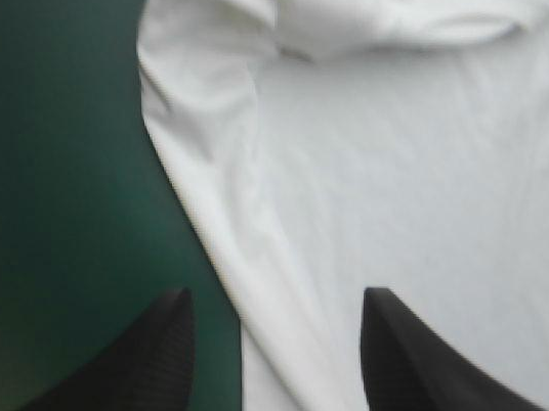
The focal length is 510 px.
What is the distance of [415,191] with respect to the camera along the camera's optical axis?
346mm

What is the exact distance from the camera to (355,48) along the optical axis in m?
0.35

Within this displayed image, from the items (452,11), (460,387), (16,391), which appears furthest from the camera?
(452,11)

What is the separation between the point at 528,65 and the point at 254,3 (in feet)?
0.68

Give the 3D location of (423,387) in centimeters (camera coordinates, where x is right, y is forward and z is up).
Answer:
(2.3, 7.8, -2.8)

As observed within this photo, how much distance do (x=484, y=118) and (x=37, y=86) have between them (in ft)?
0.99

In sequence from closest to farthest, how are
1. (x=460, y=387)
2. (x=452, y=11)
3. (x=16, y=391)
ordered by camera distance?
(x=460, y=387), (x=16, y=391), (x=452, y=11)

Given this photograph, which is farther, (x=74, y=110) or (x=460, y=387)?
(x=74, y=110)

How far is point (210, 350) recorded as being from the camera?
31.0cm

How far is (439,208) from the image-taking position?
34.8cm

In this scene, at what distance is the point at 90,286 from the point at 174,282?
0.05 meters

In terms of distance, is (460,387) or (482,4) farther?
(482,4)

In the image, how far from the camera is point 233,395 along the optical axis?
1.016 ft

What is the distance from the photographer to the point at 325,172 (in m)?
0.34

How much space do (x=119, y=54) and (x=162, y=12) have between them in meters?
0.04

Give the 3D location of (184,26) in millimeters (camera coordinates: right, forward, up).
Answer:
(-60, 337, 121)

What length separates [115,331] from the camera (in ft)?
0.99

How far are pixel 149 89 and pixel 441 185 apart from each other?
0.680ft

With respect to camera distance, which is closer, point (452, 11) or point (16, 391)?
point (16, 391)

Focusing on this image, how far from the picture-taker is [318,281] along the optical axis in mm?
326

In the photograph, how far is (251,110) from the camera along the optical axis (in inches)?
13.17

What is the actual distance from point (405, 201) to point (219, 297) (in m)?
0.14

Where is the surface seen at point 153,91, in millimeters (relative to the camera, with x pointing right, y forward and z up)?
(-78, 327, 74)
